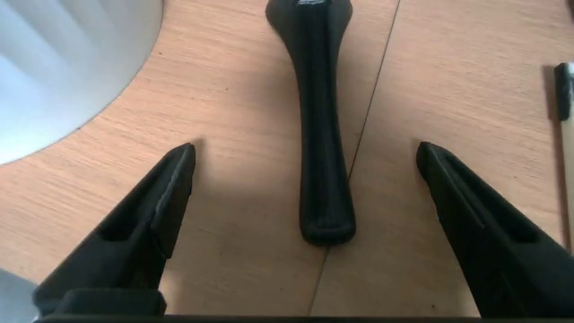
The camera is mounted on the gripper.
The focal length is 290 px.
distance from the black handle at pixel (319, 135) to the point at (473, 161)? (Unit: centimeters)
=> ~6.7 cm
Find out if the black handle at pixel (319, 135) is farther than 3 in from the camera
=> yes
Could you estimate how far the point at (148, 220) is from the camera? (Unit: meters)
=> ~0.079 m
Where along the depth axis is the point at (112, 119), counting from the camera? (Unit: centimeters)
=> ~13.6 cm
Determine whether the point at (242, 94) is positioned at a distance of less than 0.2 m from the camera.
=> yes
